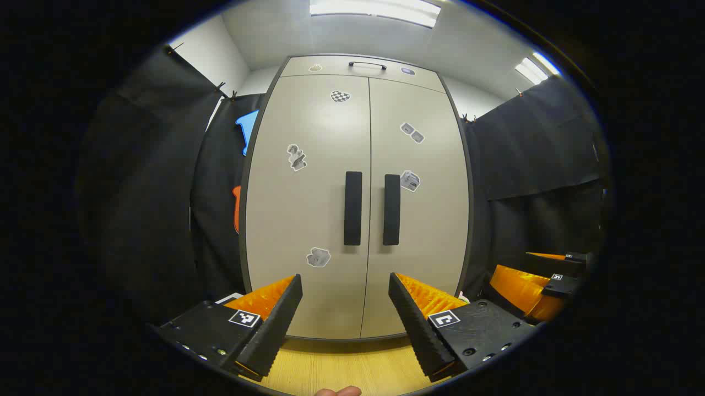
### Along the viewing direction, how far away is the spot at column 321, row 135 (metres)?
0.337

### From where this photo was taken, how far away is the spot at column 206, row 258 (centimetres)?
60.4

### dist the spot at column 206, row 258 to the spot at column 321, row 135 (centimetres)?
85.3

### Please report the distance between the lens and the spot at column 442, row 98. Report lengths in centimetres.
37.2

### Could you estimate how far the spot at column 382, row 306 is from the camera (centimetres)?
32.6

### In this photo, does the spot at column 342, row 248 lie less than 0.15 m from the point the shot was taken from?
No

